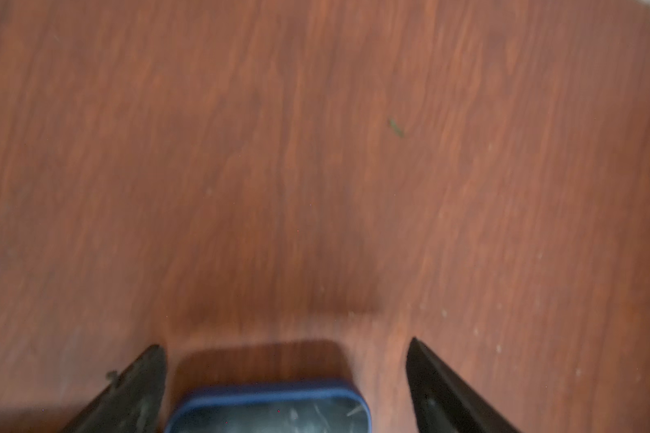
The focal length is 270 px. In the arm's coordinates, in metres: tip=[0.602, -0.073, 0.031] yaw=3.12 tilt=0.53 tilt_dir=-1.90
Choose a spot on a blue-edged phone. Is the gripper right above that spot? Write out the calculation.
Blue-edged phone: pixel (267, 408)
Where the gripper would land: (283, 333)
Offset right in the picture ≈ -0.007 m
Offset up in the picture ≈ -0.020 m
Picture right, in the arm's axes = (cos(yaw), sin(yaw)) = (cos(3.12), sin(3.12)) = (-1.000, 0.022)
Picture up, in the arm's axes = (-sin(yaw), cos(yaw)) = (-0.022, -1.000)
Move = offset right * picture right + offset up * picture up = -0.007 * (-1.000, 0.022) + (-0.020) * (-0.022, -1.000) = (0.007, 0.020) m
Target = tip + move = (0.602, -0.073) + (0.007, 0.020) = (0.609, -0.053) m
Length of the move = sqrt(0.007^2 + 0.020^2) = 0.021 m
Lined up (within 0.02 m)? 0.021 >= 0.02, so no
